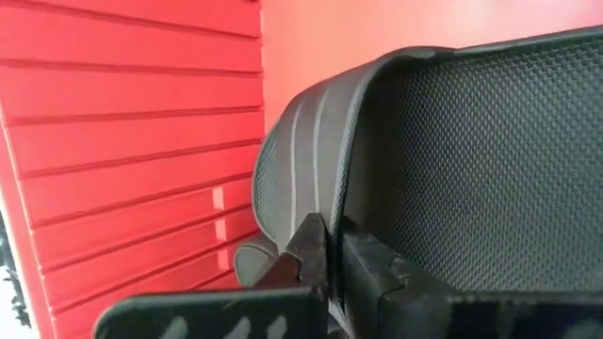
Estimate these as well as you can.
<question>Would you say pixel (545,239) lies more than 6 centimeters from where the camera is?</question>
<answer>yes</answer>
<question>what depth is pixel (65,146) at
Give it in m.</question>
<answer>~0.195 meters</answer>
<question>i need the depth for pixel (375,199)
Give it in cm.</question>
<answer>~17.7 centimeters</answer>
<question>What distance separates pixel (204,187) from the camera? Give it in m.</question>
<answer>~0.275 meters</answer>
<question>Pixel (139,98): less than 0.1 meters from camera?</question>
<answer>no</answer>
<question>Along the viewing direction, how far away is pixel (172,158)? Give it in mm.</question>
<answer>~248 millimeters</answer>
